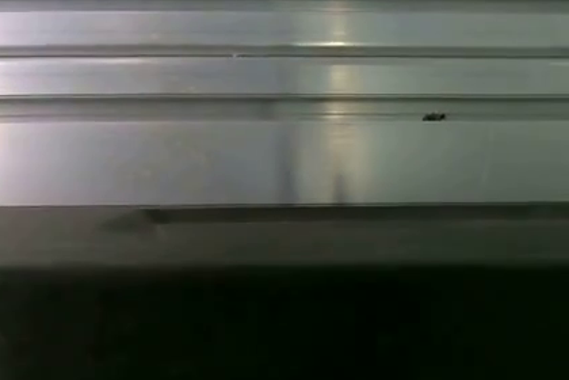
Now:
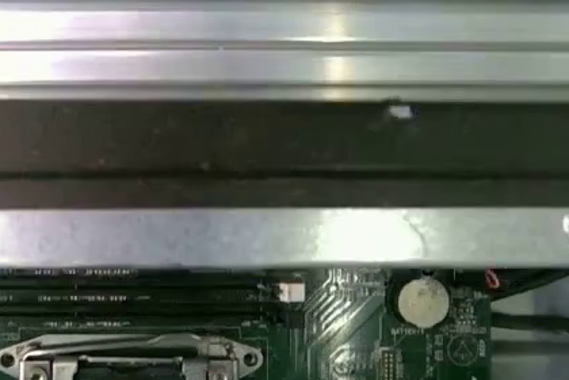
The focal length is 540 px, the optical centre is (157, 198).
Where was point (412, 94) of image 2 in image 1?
[462, 110]
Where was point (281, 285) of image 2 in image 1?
hidden
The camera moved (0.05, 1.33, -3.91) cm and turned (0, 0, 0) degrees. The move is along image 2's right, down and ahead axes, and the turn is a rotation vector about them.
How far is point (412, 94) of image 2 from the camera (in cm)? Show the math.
Match in image 1: (462, 110)
Lens distortion: small
Corrected for the turn = (462, 110) rotated by (0, 0, 0) degrees = (462, 110)
Disparity in x = 462 − 412 = 50 px
Pixels from centre = 462 − 157 = 305 px
Depth = (focal length × move right − pixels from centre × move ahead) / disparity = (540 × 0.05 − 305 × (-3.91)) / 50 = (27 − (-1192.55)) / 50 = 1219.55 / 50 = 24.4 cm
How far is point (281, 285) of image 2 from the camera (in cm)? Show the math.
Match in image 1: hidden, so can't triangulate
Depth ≈ 19.3 cm
